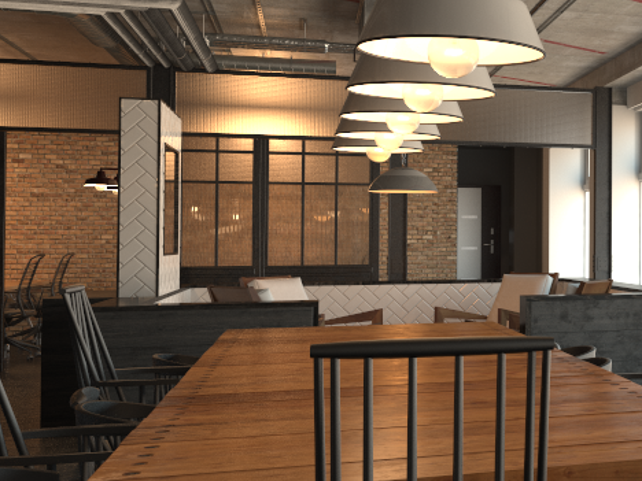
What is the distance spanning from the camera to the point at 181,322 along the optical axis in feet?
24.1

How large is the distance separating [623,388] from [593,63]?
32.0 feet

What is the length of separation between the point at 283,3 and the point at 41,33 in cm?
311

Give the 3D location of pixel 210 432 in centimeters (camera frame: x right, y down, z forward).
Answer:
(-20, 39, 264)

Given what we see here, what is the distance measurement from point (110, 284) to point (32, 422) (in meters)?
7.43

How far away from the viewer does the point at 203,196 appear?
1259cm

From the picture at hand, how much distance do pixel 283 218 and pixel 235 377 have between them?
29.3ft

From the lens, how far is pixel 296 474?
6.92 feet

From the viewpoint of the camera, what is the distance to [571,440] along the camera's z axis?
224 cm

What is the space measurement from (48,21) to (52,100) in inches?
29.0

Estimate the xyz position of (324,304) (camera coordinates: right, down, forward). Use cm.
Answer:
(4, 56, 1079)

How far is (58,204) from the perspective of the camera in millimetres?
16287

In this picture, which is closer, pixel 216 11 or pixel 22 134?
pixel 216 11

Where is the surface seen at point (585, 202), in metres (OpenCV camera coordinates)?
(3.24, -0.50, 15.19)

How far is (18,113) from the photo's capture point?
11527mm

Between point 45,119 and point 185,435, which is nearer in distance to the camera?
point 185,435

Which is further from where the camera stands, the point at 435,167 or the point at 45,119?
the point at 435,167

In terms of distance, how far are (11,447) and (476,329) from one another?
3586 millimetres

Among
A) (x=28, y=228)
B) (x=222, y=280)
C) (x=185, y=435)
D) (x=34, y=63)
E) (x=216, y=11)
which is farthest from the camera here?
(x=28, y=228)

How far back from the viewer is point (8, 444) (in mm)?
8005

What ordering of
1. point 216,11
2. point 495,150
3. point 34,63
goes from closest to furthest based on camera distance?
point 216,11
point 34,63
point 495,150

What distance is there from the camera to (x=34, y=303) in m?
15.3

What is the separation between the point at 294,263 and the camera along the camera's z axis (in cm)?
1260
